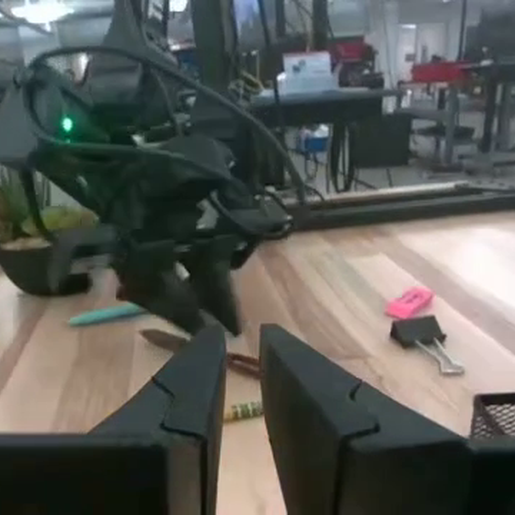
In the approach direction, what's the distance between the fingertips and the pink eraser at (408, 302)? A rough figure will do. About 26 centimetres along the axis.
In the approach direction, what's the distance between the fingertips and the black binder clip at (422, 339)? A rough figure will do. About 20 centimetres along the axis.
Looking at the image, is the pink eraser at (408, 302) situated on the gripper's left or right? Right, I think.
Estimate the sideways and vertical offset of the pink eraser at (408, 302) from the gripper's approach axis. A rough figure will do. Move the gripper 16 centimetres to the right and 11 centimetres down.
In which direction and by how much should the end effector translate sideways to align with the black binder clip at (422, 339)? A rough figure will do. 15 centimetres to the right, more or less.
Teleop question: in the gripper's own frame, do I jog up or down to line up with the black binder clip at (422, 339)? It's down.
